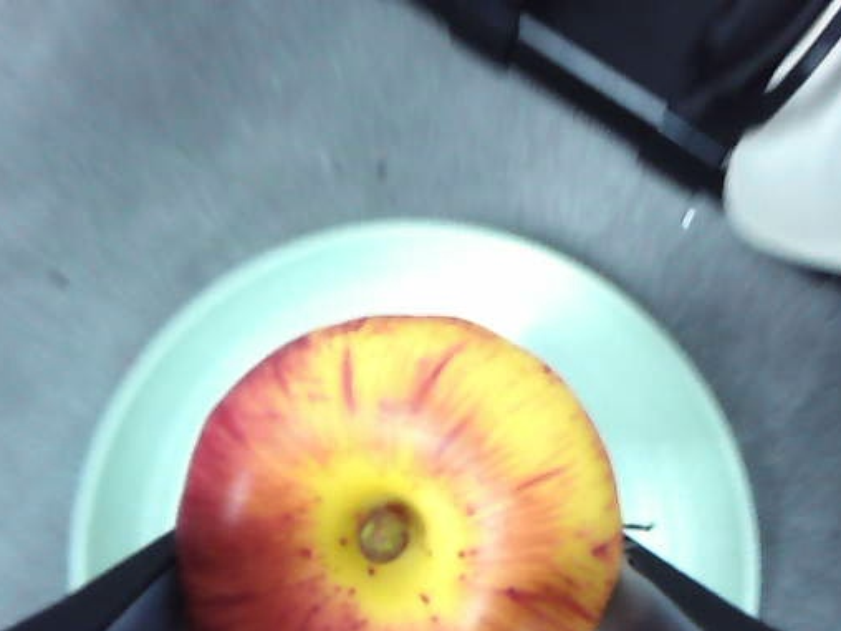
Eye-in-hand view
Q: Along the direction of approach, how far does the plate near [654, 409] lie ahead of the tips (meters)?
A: 0.098 meters
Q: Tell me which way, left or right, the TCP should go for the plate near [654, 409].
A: right
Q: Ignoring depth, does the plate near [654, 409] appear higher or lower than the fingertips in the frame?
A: higher
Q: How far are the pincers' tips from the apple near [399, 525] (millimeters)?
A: 30 millimeters
